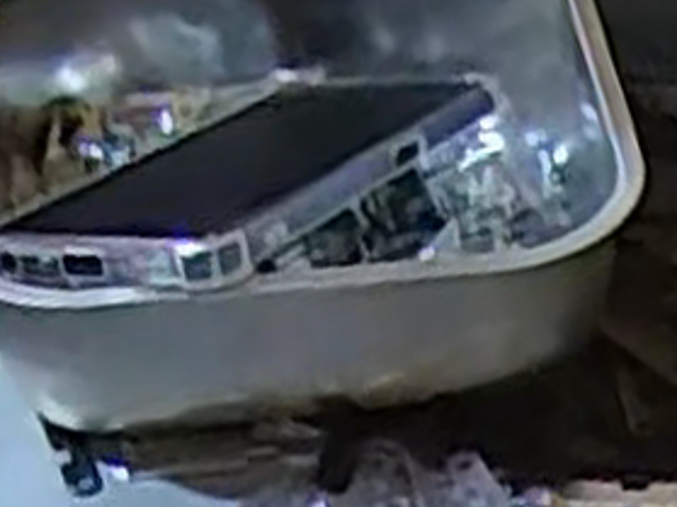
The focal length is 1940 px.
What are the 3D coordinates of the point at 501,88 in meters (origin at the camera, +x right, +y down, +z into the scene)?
(0.049, -0.050, 0.584)

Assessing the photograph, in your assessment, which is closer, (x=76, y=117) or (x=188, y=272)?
(x=188, y=272)

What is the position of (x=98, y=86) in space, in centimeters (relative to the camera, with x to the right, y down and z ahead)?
(-7.3, -5.1, 60.0)

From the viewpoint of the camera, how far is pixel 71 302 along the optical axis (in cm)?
45.9

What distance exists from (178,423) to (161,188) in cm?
9.8

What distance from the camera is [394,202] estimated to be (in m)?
0.575

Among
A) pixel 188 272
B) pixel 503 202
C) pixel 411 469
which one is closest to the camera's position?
pixel 188 272

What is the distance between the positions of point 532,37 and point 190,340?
7.51 inches

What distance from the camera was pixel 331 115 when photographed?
601 millimetres

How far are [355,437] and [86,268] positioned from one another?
3.33 inches

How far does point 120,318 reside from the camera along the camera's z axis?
0.461 meters

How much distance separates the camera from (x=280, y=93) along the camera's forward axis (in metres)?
0.603

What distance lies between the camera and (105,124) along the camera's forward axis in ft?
1.975

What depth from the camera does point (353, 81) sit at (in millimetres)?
613

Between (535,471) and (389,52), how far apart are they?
16.6 cm

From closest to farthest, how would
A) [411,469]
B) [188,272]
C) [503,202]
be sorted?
[188,272] < [411,469] < [503,202]

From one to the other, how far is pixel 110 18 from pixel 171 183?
0.059 m

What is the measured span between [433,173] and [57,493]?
0.151 m

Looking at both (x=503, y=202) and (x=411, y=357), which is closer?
(x=411, y=357)

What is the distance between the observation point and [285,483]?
49.8 cm

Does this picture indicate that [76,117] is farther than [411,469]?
Yes

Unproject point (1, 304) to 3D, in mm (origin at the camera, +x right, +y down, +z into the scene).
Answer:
(-80, 12, 465)

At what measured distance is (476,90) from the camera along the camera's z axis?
56.2 centimetres
